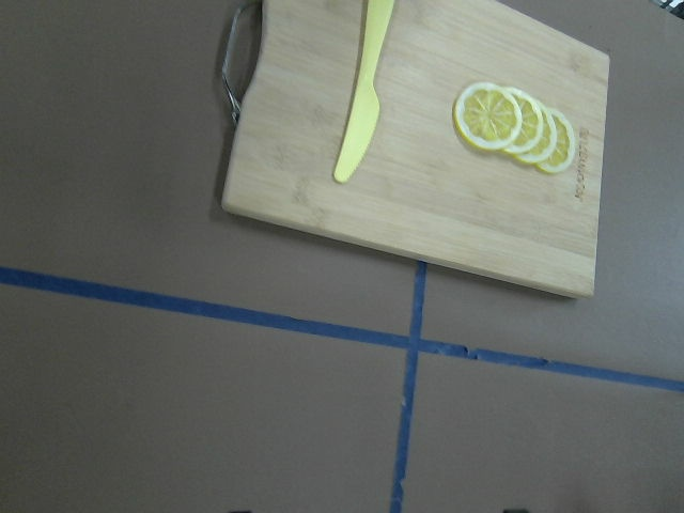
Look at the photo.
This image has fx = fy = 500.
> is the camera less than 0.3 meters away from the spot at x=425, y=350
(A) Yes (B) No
B
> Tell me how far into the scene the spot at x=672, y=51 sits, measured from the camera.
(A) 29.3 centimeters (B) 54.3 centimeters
B
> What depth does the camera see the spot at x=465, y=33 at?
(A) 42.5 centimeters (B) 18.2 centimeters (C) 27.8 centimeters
A
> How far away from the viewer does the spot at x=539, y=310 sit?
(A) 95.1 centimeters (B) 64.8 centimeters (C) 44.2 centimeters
C
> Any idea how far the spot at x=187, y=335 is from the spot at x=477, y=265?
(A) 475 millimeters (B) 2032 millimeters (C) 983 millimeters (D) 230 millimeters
D
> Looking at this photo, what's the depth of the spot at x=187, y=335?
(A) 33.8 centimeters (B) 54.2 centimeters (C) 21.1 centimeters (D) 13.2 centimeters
A
